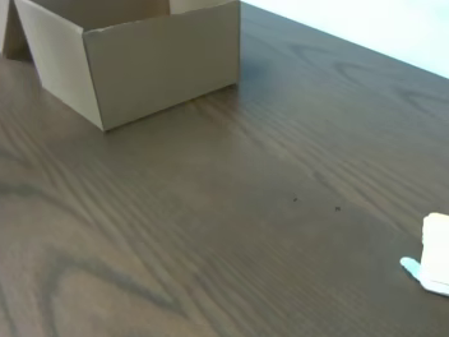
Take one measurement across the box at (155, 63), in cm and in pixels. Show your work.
True size ≈ 22.3 cm
Edges: (36, 63), (237, 63)
Size in pixels = 237 - 36 = 201 px
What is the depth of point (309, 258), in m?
0.32
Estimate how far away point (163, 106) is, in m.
0.46
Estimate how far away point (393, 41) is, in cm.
64.4
